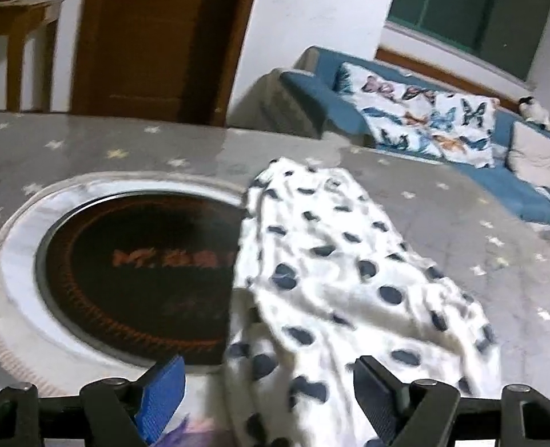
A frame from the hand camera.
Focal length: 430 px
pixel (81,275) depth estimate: 294 mm
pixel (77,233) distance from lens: 338 mm
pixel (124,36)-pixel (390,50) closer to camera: pixel (124,36)
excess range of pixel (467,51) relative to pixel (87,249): 2812 mm
